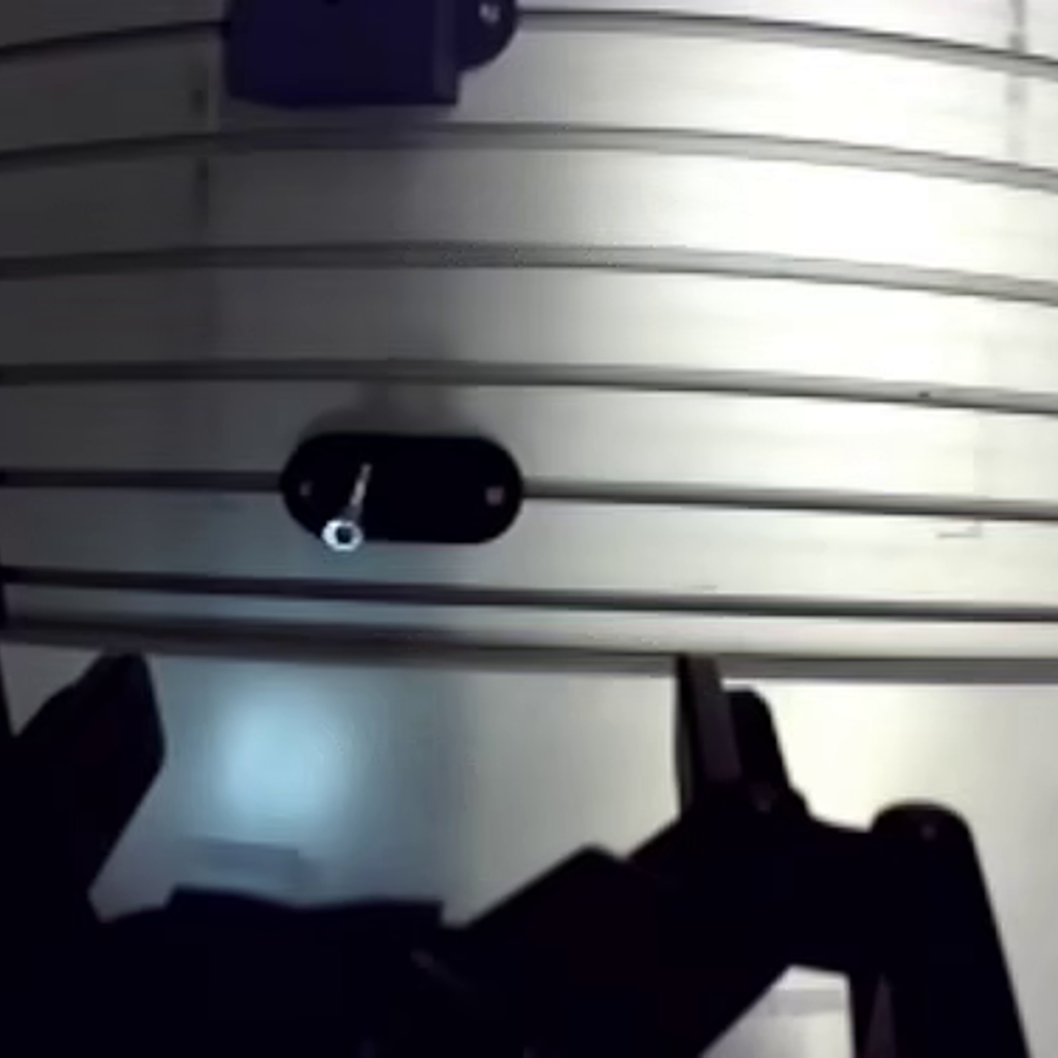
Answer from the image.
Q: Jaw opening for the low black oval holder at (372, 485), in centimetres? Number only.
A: 4.5
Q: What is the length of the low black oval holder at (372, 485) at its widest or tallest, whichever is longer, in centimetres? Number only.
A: 10.5
